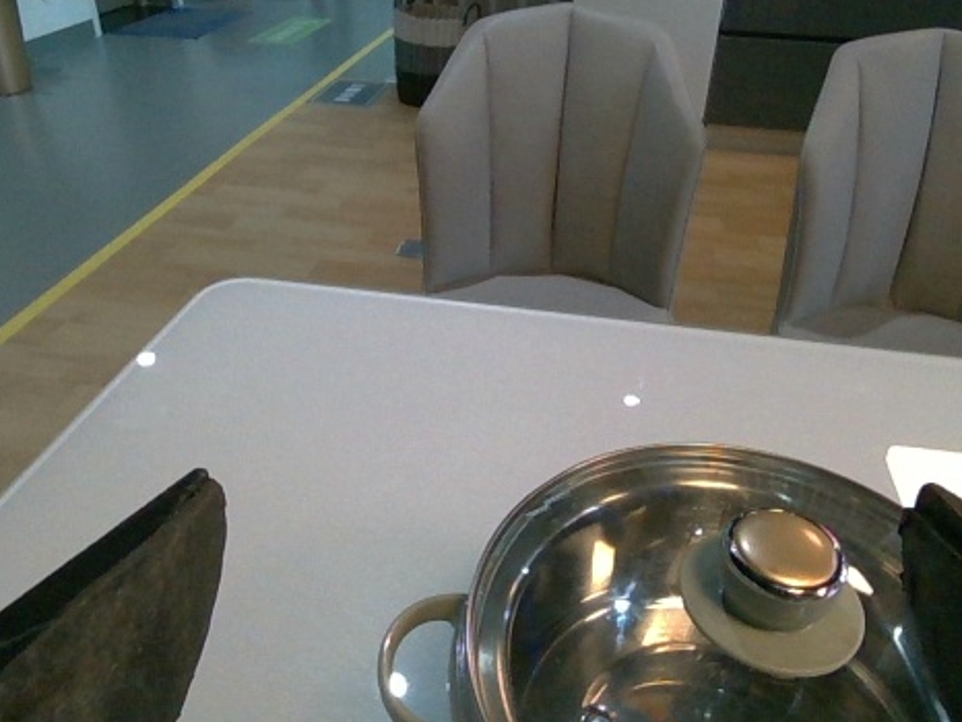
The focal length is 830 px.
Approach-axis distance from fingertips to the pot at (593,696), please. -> 18.8 cm
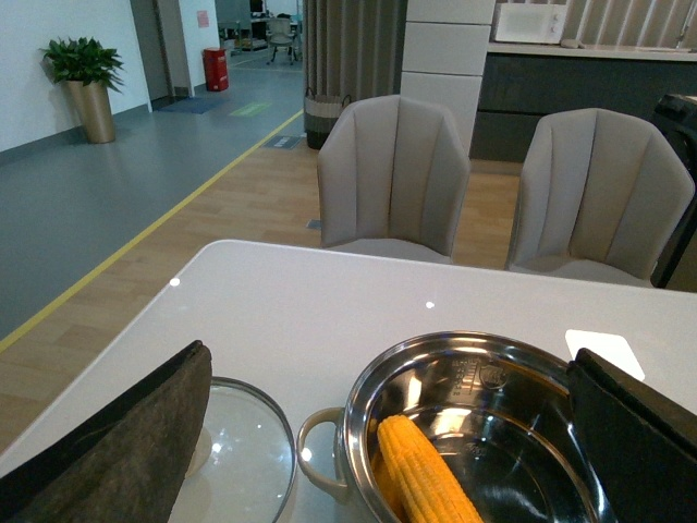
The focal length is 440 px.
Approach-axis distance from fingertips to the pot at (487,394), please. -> 23.1 cm
